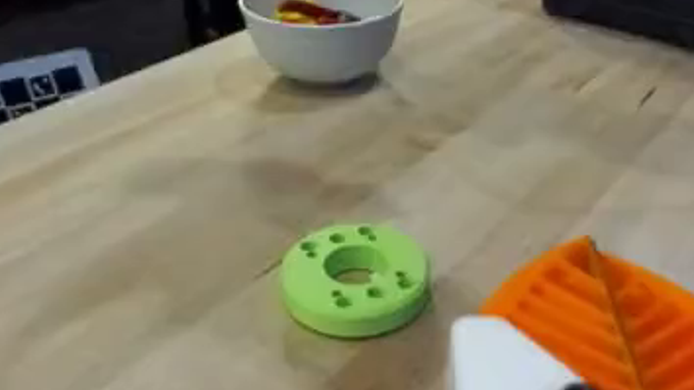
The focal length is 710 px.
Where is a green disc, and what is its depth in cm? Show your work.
Position in the image: (355, 265)
Edges: (283, 282), (428, 282)
Span in the image = 428 - 283 = 145 px
Actual span: about 8.4 cm
Distance from the camera = focal length * actual span / span in the image = 710 * 8.4 / 145 = 41.1 cm
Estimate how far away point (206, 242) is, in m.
0.476
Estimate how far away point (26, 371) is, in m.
0.381
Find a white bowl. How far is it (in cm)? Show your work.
Position in the image: (320, 53)
Edges: (247, 28), (396, 28)
Span in the image = 396 - 247 = 149 px
Actual span: about 13.1 cm
Distance from the camera = focal length * actual span / span in the image = 710 * 13.1 / 149 = 62.4 cm
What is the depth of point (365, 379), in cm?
38.1
